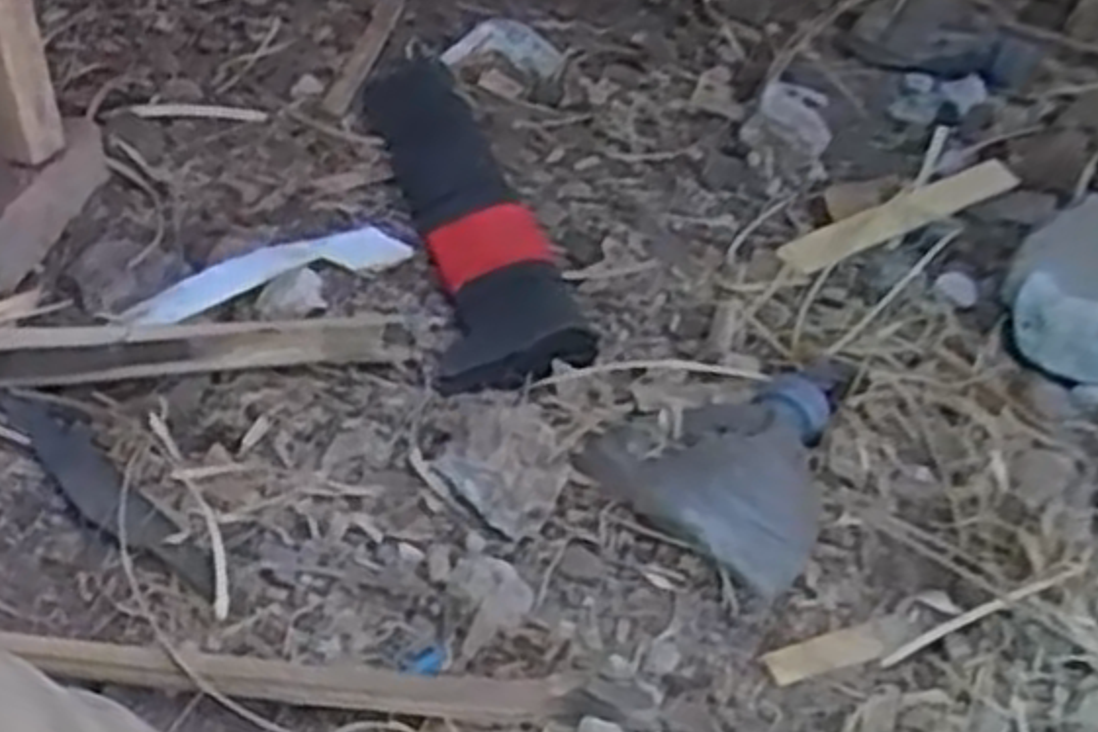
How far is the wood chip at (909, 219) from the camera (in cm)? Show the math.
Edge pixels: (784, 264), (1007, 169)
Actual size ≈ 14.3 cm
Apparent size = √((1007 - 784)² + (264 - 169)²) = 242 px
Focal length ≈ 1390 px
Depth = focal length · actual size / apparent size = 1390 · 14.3 / 242 = 82.1 cm
